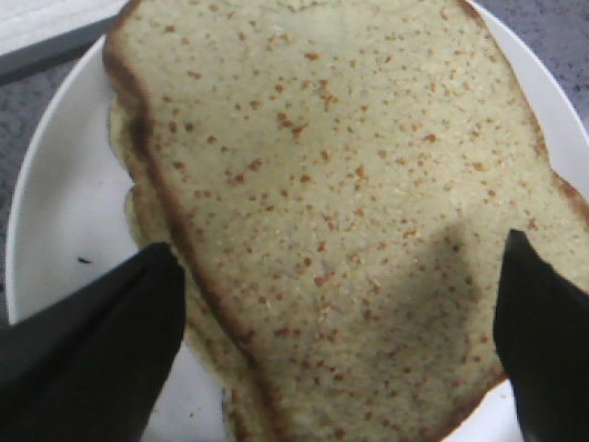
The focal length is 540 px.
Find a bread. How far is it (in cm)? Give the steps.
Position in the image: (331, 146)
Edges: (191, 273), (514, 79)
Size in pixels = √((514 − 191)² + (273 − 79)²) = 377 px
Actual size ≈ 11.0 cm
Distance from the camera = focal length × actual size / size in pixels = 540 × 11.0 / 377 = 15.8 cm
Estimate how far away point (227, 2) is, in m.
0.145
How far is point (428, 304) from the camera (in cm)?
14.6
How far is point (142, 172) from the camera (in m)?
0.145
